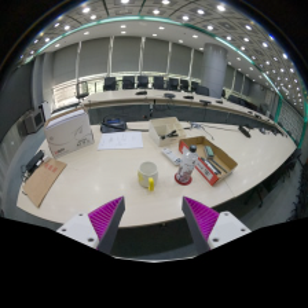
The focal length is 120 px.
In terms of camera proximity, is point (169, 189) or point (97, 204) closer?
point (97, 204)

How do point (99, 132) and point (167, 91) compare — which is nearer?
point (99, 132)

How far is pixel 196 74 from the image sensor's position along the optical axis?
5.285 m

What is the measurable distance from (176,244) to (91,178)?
3.758ft

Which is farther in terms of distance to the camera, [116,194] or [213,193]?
[213,193]

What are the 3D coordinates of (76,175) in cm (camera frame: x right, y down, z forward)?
(-40.8, 11.4, 52.1)

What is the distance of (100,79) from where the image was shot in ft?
12.833

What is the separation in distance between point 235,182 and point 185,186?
33.5cm

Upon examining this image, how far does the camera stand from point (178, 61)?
4.538 m

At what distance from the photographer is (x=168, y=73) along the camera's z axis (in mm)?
4875

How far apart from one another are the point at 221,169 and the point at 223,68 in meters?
4.762

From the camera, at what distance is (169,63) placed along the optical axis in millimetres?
4543

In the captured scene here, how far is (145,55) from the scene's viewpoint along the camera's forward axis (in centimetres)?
393.8

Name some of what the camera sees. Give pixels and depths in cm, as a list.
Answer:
- yellow cup (147, 175): 47.0 cm
- desk (97, 176): 53.6 cm
- open cardboard box (216, 158): 72.5 cm

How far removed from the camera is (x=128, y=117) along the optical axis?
220.9 cm

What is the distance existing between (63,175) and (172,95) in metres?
2.115

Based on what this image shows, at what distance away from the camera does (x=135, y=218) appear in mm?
403

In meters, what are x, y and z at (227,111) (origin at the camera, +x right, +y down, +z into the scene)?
(1.750, -0.993, 2.374)
